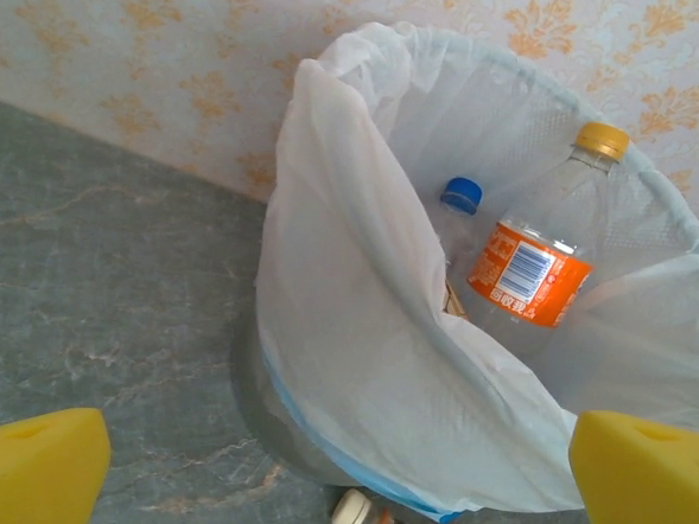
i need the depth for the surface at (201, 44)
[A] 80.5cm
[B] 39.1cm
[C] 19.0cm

[B]

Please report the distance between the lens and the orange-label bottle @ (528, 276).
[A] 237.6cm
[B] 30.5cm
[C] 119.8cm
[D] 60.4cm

[B]

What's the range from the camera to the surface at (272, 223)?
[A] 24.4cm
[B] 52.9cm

[A]

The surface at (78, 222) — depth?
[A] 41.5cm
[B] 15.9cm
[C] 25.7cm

[A]

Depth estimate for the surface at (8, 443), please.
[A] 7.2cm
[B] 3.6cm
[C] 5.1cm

[A]

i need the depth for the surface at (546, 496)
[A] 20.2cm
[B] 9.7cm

[A]

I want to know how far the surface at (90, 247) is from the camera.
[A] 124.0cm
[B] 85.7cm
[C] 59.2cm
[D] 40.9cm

[D]

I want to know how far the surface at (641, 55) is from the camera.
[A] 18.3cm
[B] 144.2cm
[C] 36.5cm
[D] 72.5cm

[C]

